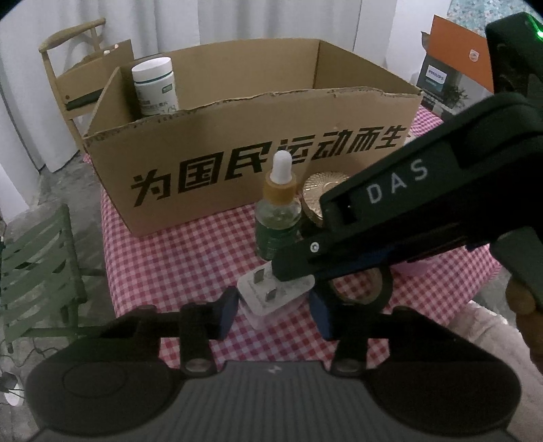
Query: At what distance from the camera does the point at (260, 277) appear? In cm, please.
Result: 13.5 centimeters
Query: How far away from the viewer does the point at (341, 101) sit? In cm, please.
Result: 18.1 centimeters
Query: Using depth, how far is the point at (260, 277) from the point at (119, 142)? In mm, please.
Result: 125 millimeters
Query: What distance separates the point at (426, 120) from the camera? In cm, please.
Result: 39.3 centimeters
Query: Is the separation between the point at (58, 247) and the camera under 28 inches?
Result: yes
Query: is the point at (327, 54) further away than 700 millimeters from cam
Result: no
